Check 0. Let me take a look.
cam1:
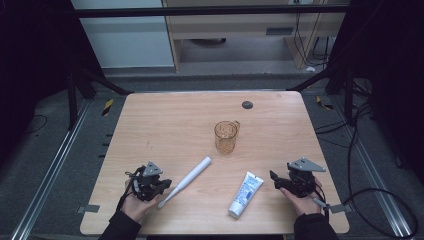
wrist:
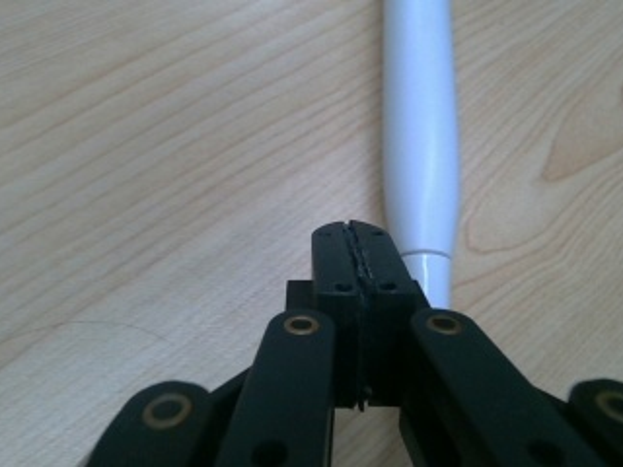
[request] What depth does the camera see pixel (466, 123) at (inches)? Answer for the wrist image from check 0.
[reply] 6.4 inches
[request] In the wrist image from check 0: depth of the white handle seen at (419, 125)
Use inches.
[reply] 5.5 inches
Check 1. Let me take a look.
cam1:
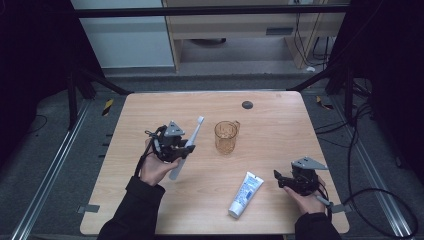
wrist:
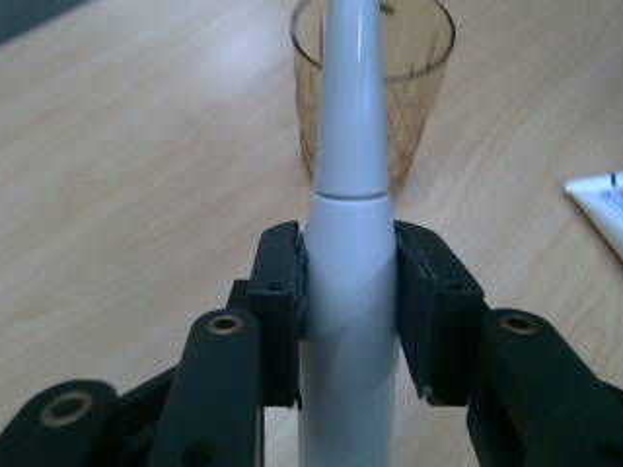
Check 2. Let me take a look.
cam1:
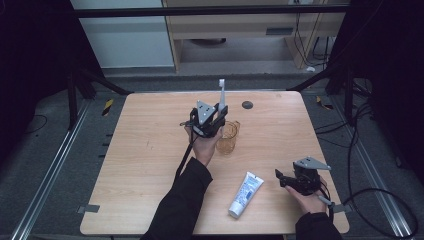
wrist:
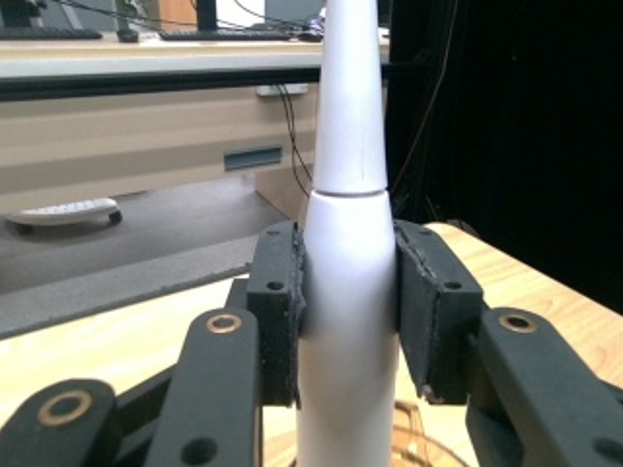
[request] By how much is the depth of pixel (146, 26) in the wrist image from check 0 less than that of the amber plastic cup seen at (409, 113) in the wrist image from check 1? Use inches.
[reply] 1.7 inches
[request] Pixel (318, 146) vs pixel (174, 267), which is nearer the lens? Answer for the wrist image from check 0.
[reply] pixel (174, 267)
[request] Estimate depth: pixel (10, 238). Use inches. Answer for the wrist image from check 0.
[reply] 5.1 inches
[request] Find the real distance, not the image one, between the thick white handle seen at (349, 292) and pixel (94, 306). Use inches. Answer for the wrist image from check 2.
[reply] 51.9 inches
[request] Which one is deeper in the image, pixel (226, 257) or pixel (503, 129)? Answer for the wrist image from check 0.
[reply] pixel (503, 129)
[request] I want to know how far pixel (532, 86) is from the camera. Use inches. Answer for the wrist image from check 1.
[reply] 12.6 inches
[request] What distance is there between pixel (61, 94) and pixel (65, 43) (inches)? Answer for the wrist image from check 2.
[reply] 14.6 inches
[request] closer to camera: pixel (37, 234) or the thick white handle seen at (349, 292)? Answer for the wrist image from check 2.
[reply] the thick white handle seen at (349, 292)
